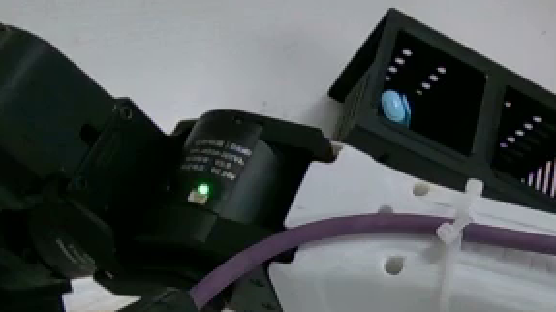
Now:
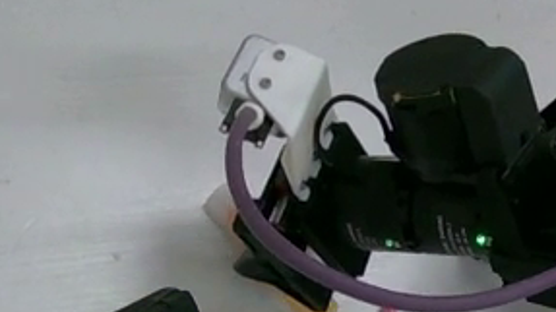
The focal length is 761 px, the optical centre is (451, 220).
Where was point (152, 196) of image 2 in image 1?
out of view
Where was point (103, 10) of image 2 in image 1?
out of view
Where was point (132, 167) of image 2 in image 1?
out of view
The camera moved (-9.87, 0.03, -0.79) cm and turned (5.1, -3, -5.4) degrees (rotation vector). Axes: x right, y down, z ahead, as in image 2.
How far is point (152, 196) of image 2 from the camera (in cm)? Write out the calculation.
Same point in image 1: out of view, so can't triangulate
Depth ~ 51.1 cm
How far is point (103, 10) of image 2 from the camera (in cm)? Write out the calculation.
Same point in image 1: out of view, so can't triangulate
Depth ~ 54.3 cm
